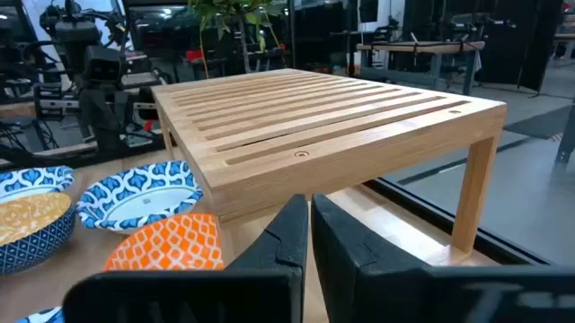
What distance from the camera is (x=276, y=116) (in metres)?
0.25

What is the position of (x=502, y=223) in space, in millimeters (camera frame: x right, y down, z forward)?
(1073, 307, 1417)

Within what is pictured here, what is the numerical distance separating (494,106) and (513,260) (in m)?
0.17

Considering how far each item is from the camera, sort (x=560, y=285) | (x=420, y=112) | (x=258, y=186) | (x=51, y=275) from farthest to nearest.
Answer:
(x=51, y=275)
(x=420, y=112)
(x=258, y=186)
(x=560, y=285)

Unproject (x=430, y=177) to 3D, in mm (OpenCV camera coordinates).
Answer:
(916, 98, 1813)

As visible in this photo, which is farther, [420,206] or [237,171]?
[420,206]

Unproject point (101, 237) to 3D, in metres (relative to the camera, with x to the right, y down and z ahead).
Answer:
(-0.224, 0.093, 0.356)

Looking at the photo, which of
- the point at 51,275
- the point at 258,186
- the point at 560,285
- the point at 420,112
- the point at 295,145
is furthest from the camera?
the point at 51,275

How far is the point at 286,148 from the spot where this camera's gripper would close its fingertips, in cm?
8.1

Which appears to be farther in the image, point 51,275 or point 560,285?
point 51,275

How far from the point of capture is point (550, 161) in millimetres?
1939

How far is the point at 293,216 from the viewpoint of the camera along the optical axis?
8.3 centimetres

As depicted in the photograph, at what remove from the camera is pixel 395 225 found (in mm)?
346

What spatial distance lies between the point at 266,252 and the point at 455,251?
1.021 ft

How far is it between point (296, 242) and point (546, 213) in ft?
6.36

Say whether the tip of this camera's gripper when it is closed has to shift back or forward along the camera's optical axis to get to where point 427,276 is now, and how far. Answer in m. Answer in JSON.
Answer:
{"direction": "back", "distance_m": 0.071}

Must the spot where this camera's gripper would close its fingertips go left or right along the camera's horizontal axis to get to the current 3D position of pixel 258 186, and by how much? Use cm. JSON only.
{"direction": "left", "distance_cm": 2.4}

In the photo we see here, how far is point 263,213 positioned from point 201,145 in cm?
6.7

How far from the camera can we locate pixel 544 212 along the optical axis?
1476mm

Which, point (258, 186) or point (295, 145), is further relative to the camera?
point (295, 145)

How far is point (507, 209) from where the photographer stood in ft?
4.97

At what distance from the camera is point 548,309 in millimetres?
36

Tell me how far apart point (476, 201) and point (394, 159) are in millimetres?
134

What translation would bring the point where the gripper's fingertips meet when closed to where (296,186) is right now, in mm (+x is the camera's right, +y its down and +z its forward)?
(-4, -5, 55)

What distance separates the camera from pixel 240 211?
153 millimetres

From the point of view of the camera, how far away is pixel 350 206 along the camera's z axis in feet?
1.26

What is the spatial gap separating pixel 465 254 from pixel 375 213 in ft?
0.34
